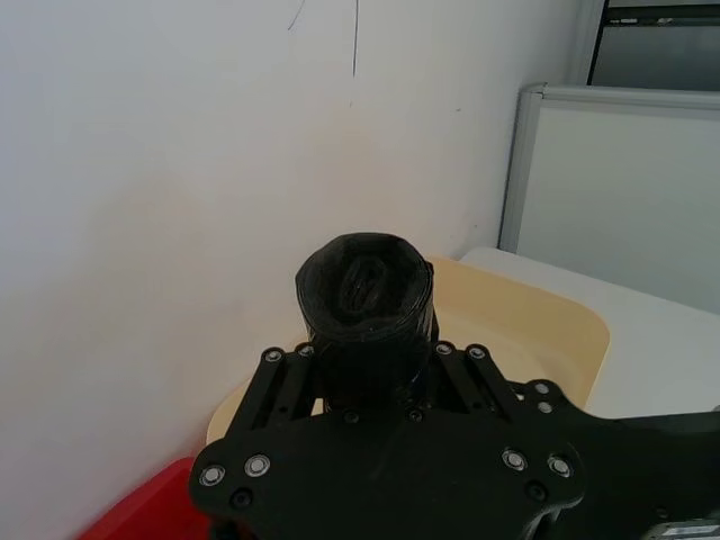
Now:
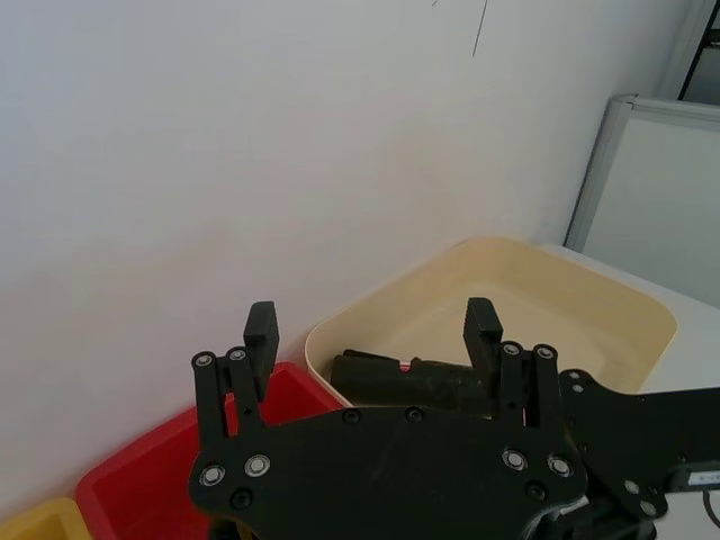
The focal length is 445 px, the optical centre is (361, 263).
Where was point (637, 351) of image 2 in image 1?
[576, 362]
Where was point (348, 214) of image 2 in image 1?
[230, 275]
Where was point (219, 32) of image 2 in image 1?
out of view
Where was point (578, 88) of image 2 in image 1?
[484, 86]
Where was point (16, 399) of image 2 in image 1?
out of view
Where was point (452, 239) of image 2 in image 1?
hidden
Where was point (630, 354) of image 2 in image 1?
[570, 366]
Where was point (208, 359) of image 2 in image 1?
on the gripper
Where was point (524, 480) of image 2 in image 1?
on the gripper
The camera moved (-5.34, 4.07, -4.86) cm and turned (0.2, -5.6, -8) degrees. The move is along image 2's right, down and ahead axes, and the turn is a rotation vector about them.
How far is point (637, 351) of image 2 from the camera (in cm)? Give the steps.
In image 1: (576, 362)
Lens distortion: small
With the camera's turn undone = (576, 362) rotated by (-0.2, 5.6, 8) degrees = (615, 403)
Shift in y = 403 − 351 = 52 px
Pixels from centre = 403 − 263 = 140 px
Depth = (focal length × move down − pixels from centre × move ahead) ÷ shift = (445 × 4.07 − 140 × (-4.86)) ÷ 52 = (1811.15 − (-680.4)) ÷ 52 = 2491.55 ÷ 52 = 47.9 cm
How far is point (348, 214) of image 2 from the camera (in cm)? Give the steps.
In image 1: (230, 275)
Lens distortion: small
With the camera's turn undone = (230, 275) rotated by (-0.2, 5.6, 8) degrees = (275, 261)
Shift in x = 275 − 348 = -73 px
Pixels from centre = 275 − 361 = -86 px
Depth = (focal length × move right − pixels from centre × move ahead) ÷ shift = (445 × (-5.34) − (-86) × (-4.86)) ÷ (-73) = (-2376.3 − 417.96) ÷ (-73) = -2794.26 ÷ (-73) = 38.3 cm
